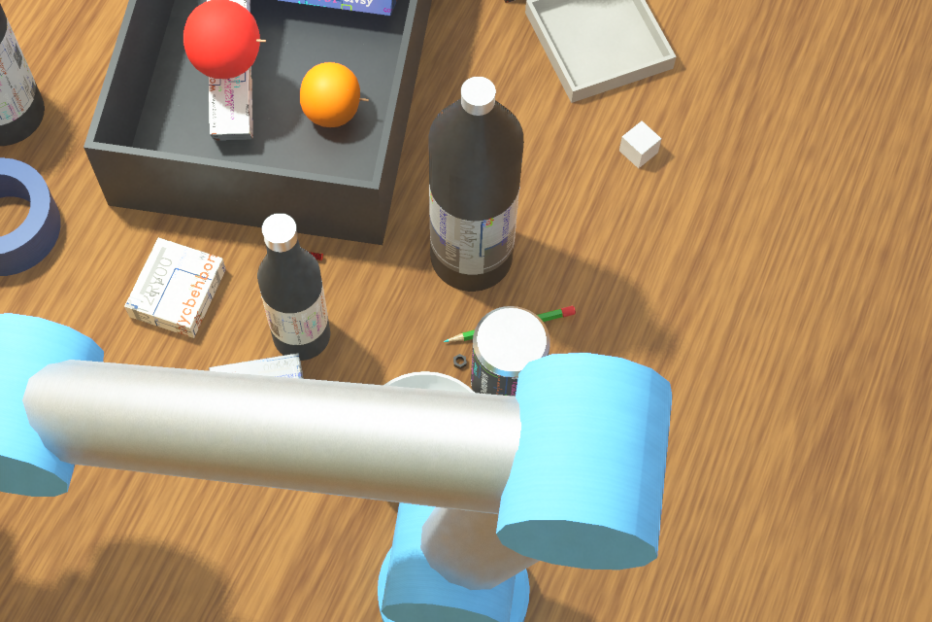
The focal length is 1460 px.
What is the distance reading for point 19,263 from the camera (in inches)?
60.01

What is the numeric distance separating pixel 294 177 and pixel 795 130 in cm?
56.9

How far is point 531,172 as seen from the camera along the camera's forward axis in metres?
1.60

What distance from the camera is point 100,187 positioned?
60.56 inches

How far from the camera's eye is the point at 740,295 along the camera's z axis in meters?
1.54

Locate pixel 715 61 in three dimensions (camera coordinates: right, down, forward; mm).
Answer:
(285, -284, 1665)

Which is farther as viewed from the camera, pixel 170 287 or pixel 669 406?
pixel 170 287

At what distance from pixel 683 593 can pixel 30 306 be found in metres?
0.73

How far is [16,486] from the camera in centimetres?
120.5

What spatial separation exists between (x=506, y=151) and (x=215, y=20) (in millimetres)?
372

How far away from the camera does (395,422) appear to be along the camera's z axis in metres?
1.03

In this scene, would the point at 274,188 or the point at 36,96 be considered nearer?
the point at 274,188

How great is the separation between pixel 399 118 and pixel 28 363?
53.0cm

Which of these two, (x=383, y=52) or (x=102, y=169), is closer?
(x=102, y=169)

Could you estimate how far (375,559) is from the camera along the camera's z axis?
4.643ft

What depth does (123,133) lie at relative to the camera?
5.140 ft

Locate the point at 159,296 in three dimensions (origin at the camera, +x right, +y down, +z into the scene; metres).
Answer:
(-0.314, -0.014, 1.500)
